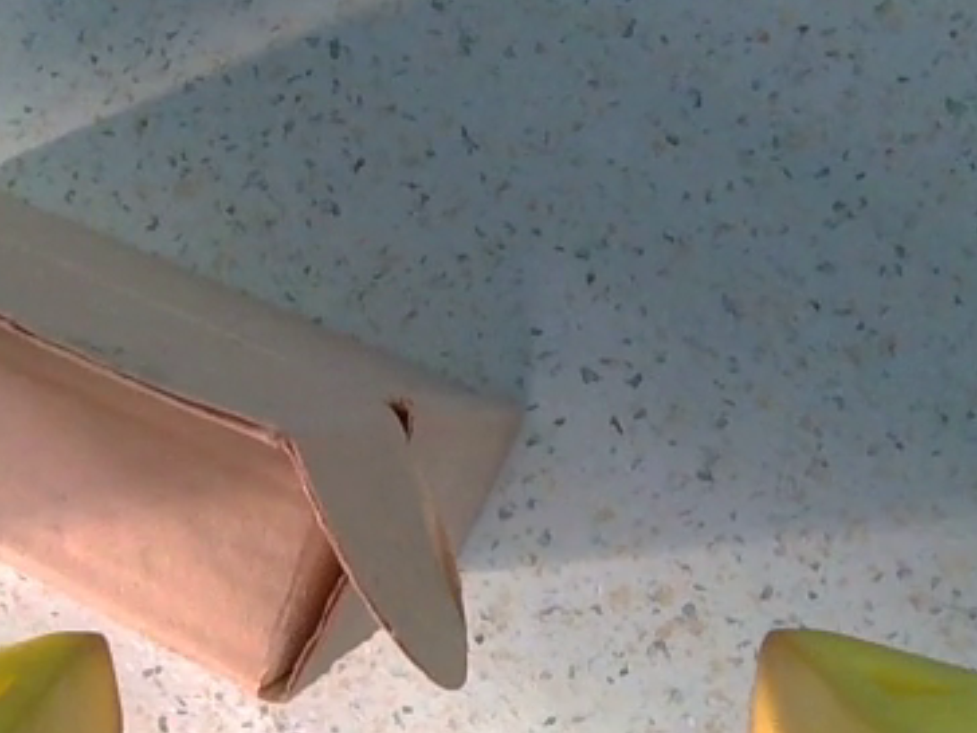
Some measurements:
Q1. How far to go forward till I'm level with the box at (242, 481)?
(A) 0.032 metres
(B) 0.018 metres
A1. A

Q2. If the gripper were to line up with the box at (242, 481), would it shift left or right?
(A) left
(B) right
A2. A

